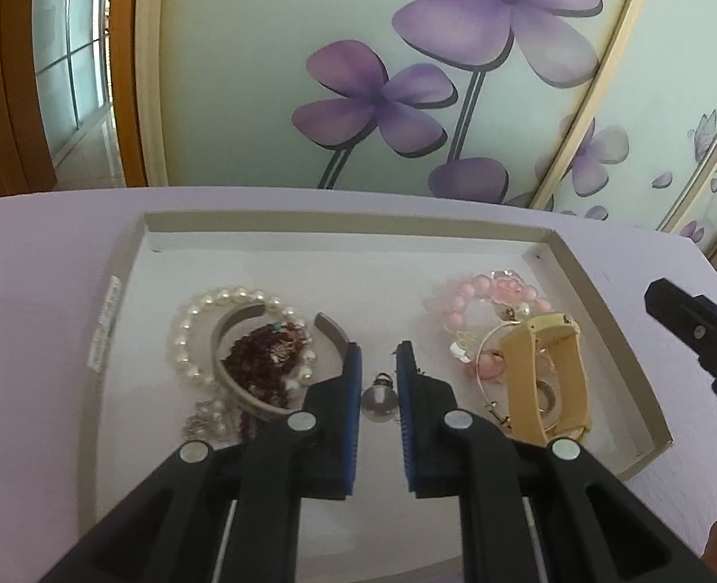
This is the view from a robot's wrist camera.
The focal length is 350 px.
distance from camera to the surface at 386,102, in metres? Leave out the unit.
0.529

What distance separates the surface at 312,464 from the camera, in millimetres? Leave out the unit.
69

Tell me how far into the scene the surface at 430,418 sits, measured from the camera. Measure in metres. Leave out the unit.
0.083

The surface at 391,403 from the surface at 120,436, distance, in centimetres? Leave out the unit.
11.9

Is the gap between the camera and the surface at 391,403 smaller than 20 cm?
yes

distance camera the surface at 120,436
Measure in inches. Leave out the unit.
4.7

